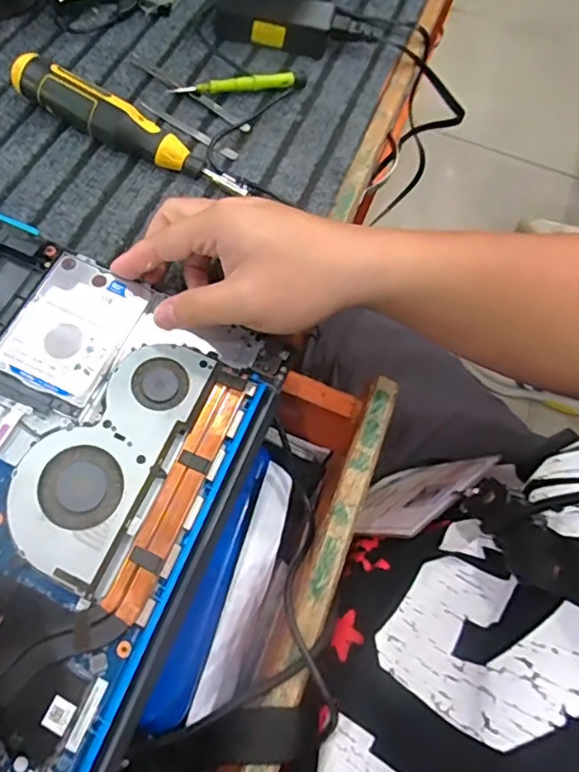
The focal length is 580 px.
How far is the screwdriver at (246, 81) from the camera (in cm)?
51.7
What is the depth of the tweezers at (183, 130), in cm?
49.9
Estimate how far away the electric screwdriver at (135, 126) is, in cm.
46.5
